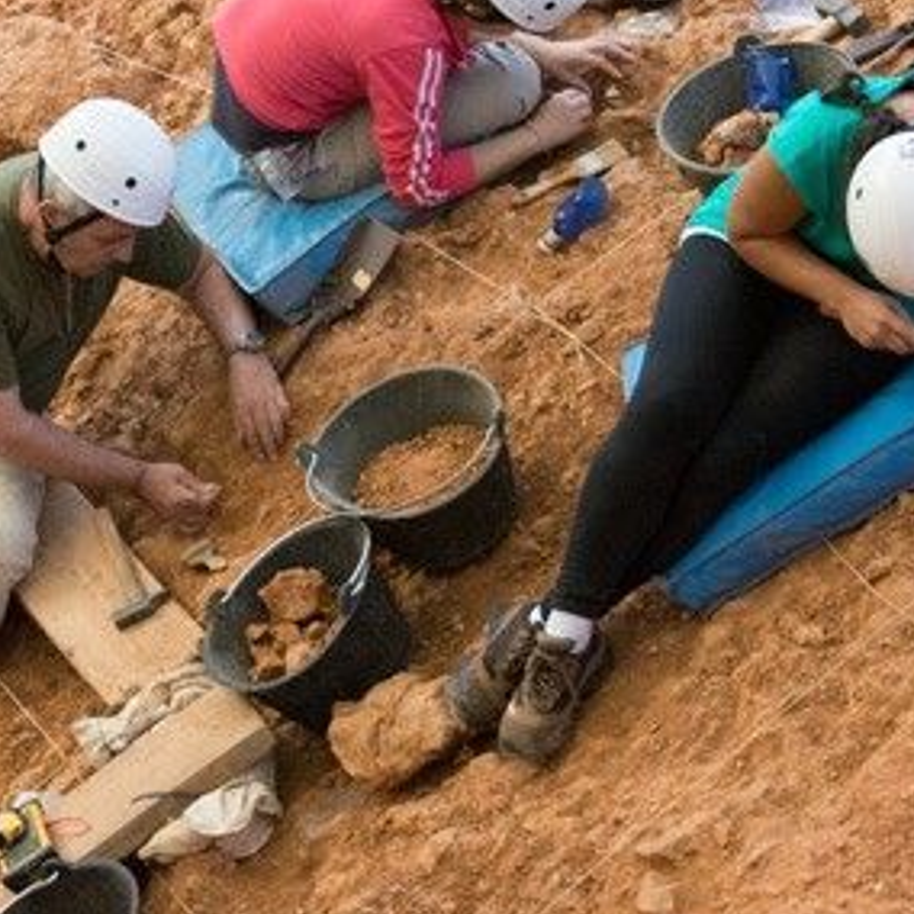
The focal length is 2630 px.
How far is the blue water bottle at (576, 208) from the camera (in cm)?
615.6
